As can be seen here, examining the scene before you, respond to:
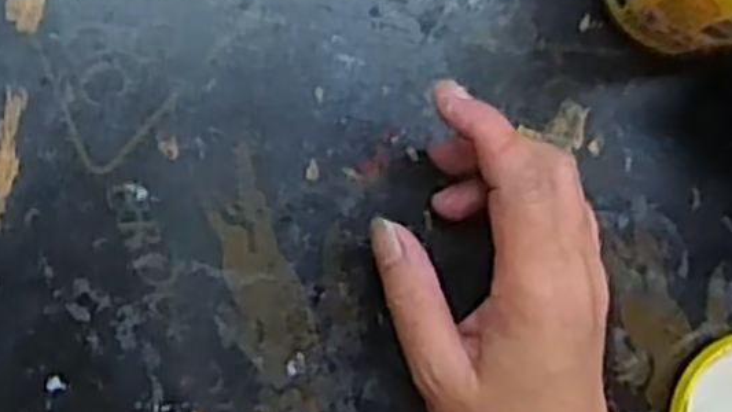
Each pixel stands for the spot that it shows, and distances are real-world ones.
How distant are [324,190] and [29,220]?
116 millimetres

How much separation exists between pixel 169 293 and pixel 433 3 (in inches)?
6.19

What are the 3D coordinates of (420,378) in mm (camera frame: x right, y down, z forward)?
(19, 63, 362)

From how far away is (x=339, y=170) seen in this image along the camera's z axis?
38.9 cm

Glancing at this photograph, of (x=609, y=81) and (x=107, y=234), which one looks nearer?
(x=107, y=234)

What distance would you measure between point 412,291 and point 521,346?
0.142 ft

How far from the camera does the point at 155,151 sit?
370 mm

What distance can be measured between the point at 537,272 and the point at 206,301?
0.13 meters

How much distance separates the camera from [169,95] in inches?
14.57

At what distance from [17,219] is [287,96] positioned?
0.12 m

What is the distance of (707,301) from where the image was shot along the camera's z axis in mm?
434

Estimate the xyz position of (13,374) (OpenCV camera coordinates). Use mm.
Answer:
(-135, 65, 360)

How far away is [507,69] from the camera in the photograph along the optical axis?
40.6 cm

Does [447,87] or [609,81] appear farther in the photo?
[609,81]

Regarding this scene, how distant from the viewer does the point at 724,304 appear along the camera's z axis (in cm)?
43.4

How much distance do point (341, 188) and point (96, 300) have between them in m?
0.11

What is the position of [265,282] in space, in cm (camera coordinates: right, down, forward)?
(-4.1, 3.0, 38.2)

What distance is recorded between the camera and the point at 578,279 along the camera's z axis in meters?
0.35

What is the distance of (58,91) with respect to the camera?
35.9cm

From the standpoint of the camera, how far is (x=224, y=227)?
1.241 feet
